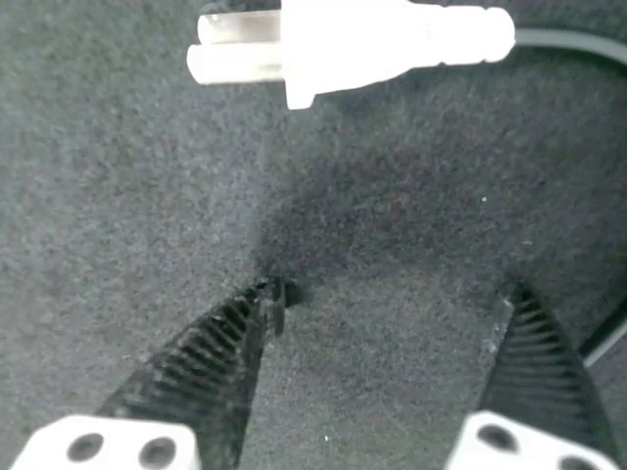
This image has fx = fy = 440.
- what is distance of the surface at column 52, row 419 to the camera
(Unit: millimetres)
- Approx. 145 millimetres
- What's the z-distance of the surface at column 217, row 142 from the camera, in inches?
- Approx. 3.7 inches
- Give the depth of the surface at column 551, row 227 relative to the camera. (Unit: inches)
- Approx. 3.9 inches
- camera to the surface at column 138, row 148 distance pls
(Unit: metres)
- Approx. 0.095 metres
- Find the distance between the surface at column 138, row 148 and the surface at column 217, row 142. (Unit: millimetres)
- Approx. 17 millimetres
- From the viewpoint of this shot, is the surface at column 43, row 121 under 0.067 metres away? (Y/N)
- N
